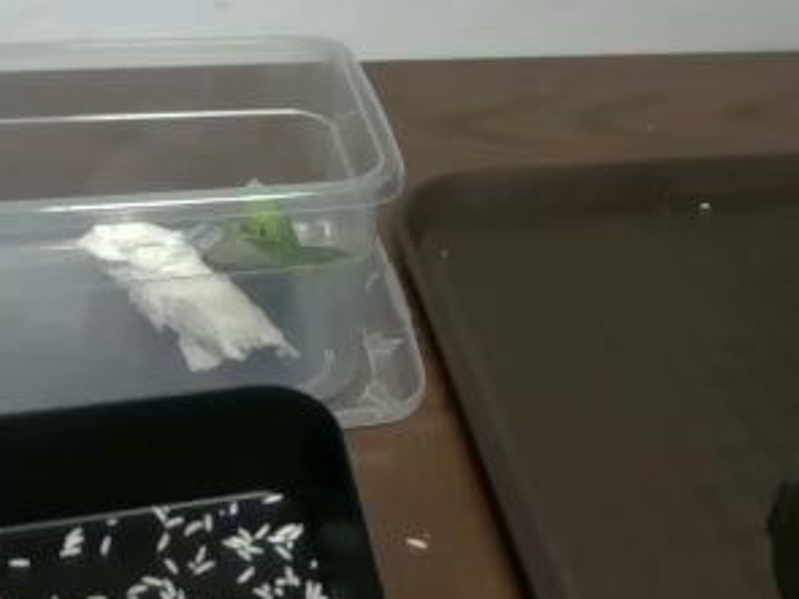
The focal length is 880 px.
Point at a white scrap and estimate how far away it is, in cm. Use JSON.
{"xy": [188, 299], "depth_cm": 29.4}
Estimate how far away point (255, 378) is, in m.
0.31
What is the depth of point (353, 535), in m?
0.24
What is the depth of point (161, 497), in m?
0.29
